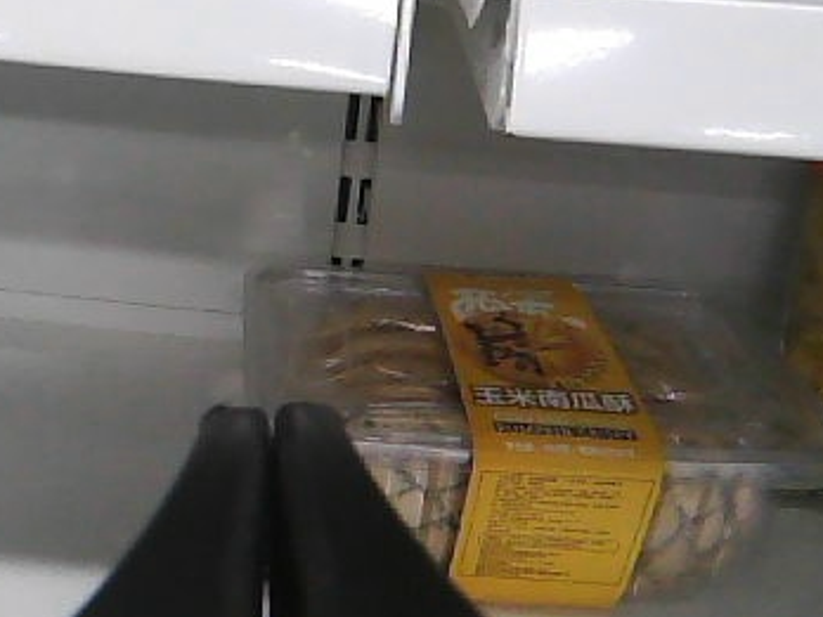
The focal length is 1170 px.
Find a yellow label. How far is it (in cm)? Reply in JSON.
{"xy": [566, 473], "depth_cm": 44.2}
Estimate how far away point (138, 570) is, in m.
0.085
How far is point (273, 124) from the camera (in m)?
0.635
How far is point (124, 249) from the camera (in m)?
0.671
